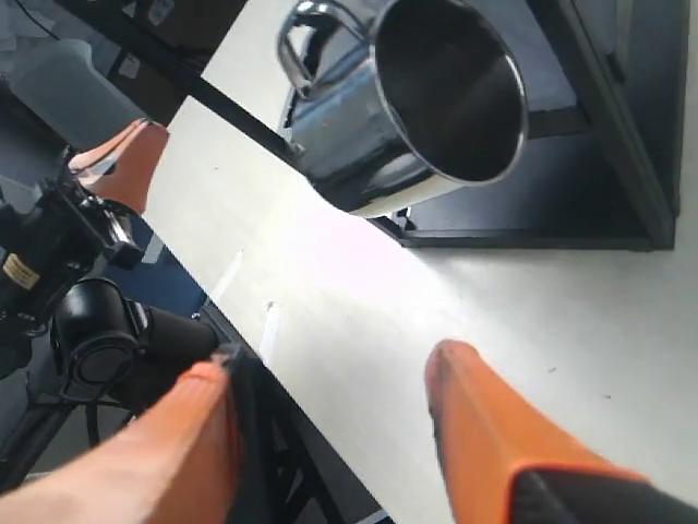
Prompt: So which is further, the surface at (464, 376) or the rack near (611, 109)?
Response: rack near (611, 109)

